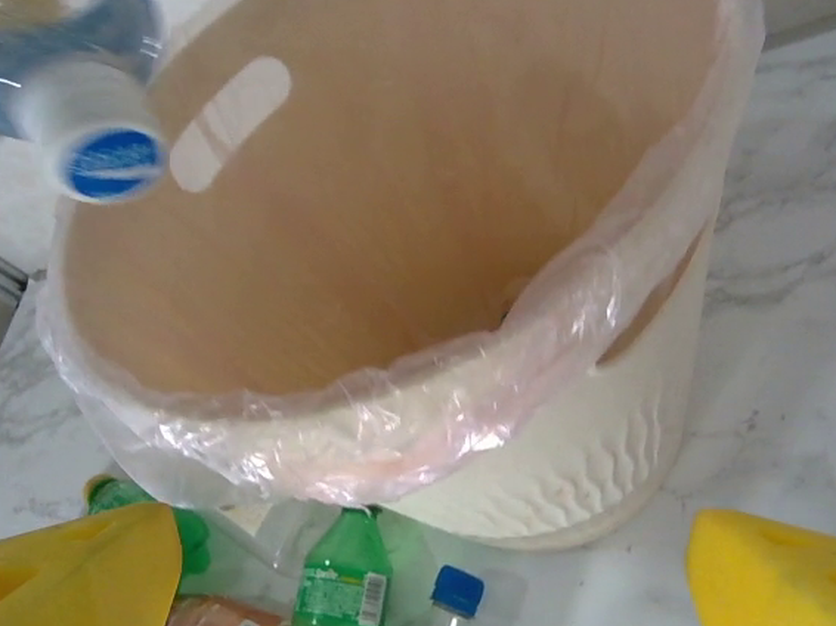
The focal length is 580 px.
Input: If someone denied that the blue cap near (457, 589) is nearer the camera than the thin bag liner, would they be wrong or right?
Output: right
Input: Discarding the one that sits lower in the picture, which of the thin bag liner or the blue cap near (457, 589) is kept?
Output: the thin bag liner
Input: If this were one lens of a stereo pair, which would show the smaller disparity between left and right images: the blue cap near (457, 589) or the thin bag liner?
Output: the blue cap
